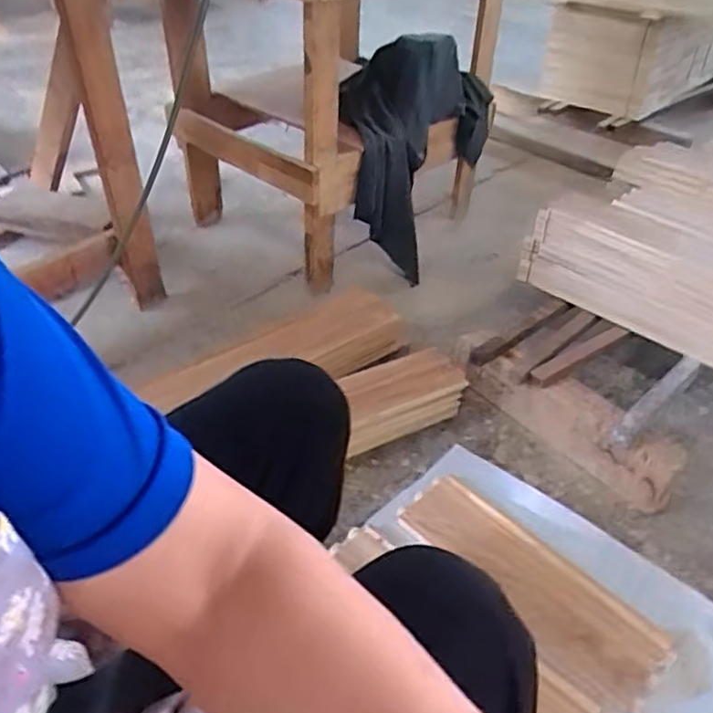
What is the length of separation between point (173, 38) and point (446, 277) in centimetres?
76.0

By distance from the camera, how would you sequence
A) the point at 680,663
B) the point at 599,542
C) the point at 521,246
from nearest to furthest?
the point at 680,663 → the point at 599,542 → the point at 521,246

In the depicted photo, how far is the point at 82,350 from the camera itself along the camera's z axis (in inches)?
9.61

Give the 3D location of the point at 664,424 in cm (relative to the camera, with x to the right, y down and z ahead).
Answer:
(50.2, 11.0, 104.5)

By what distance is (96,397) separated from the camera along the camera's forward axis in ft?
0.762

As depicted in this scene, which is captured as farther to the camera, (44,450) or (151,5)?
(151,5)

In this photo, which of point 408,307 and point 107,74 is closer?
point 107,74

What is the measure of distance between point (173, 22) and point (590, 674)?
1303 millimetres

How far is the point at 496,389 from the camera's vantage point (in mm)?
1085

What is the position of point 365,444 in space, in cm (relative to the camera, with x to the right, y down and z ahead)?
(1.5, 14.2, 104.4)

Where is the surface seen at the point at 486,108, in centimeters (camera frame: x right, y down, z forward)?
(27.7, -53.1, 137.2)

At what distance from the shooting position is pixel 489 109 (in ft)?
4.606

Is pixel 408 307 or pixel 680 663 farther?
pixel 408 307

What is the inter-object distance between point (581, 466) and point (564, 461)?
2.7 centimetres

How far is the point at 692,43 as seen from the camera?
221.6 cm

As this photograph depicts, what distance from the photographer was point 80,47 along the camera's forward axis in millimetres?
1021

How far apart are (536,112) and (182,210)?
3.657 feet

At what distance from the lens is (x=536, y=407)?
105.7cm

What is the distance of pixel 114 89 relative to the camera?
3.460 feet

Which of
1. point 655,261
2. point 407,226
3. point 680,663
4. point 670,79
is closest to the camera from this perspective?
point 680,663

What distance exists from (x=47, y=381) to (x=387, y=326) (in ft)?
3.244

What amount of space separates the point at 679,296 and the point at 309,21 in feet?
2.400

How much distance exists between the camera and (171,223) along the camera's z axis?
1566mm
